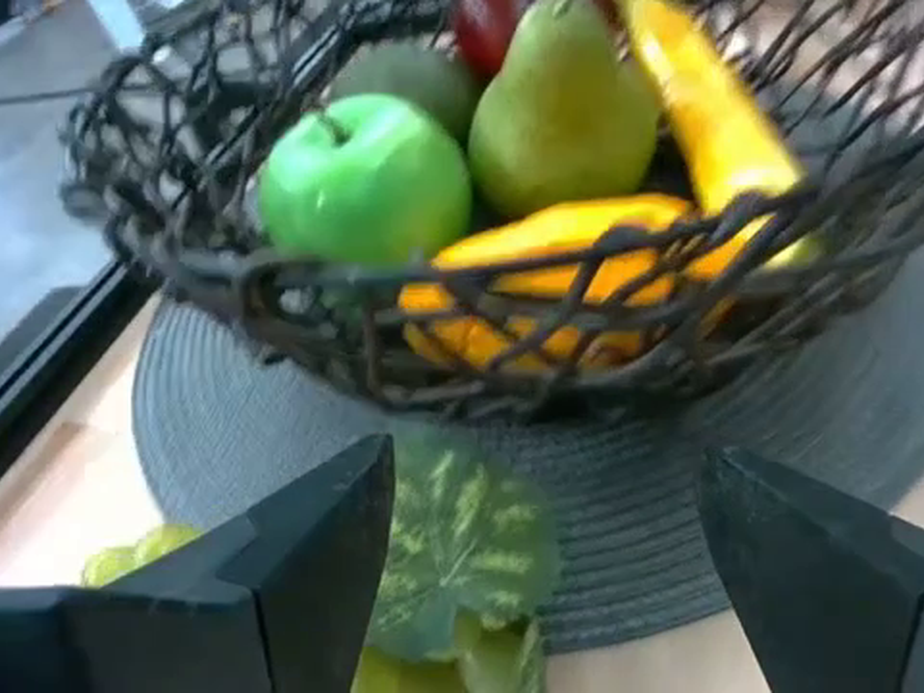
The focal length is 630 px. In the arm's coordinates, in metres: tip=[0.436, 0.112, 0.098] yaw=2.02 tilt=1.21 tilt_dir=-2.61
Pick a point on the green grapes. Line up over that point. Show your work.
Green grapes: pixel (449, 580)
Spot straight below the gripper: (594, 650)
Offset right in the picture ≈ -0.026 m
Offset up in the picture ≈ -0.003 m
Picture right, in the arm's axes = (cos(yaw), sin(yaw)) = (cos(2.02), sin(2.02)) = (-0.434, 0.901)
Picture up, in the arm's axes = (-sin(yaw), cos(yaw)) = (-0.901, -0.434)
Move = offset right × picture right + offset up × picture up = -0.026 × (-0.434, 0.901) + (-0.003) × (-0.901, -0.434) = (0.014, -0.022) m
Target = tip + move = (0.436, 0.112) + (0.014, -0.022) = (0.450, 0.090) m
Distance to move = √(0.014² + (-0.022)²) = 0.026 m
Lined up already (within 0.02 m)? 0.026 ≥ 0.02, so no
